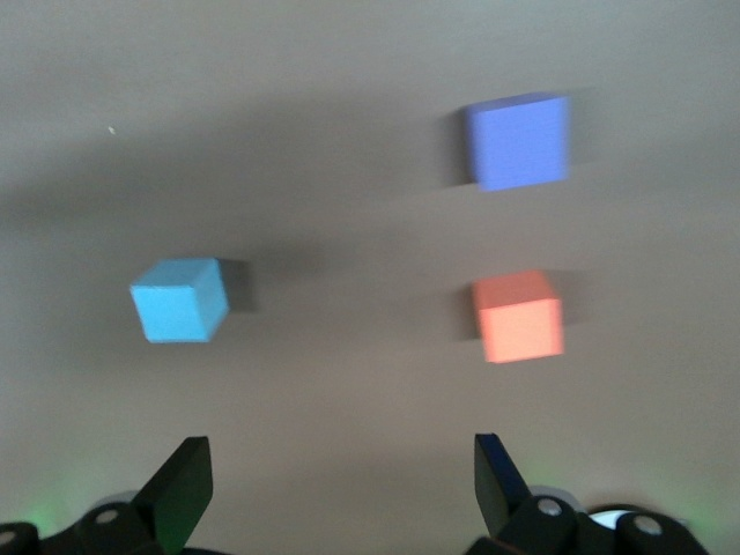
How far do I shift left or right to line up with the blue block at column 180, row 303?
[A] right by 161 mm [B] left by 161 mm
B
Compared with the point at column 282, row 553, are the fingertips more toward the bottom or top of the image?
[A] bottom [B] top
B
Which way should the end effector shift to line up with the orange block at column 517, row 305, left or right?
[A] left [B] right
B
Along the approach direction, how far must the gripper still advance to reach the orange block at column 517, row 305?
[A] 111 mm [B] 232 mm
B
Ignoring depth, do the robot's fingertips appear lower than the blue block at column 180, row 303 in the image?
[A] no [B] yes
B
